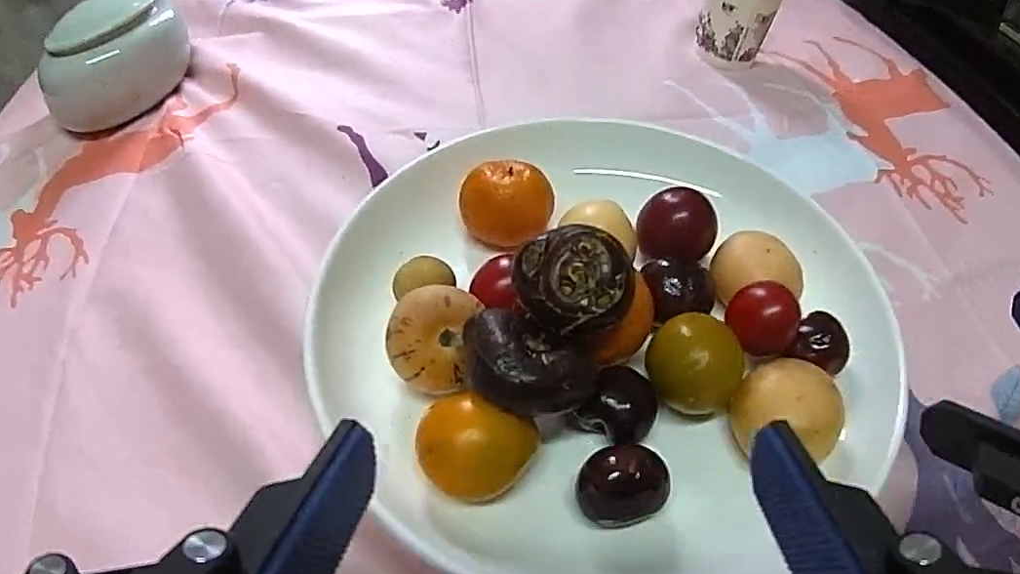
Operator: What's the depth to the white plate at (366, 242)? Answer in mm.
Robot: 260
Operator: Tell me the distance between the white plate at (366, 242) and the dark plum at (621, 485). Answer in mm.
Robot: 153
Operator: Jaw opening for the dark plum at (621, 485)? Answer in mm.
Robot: 33
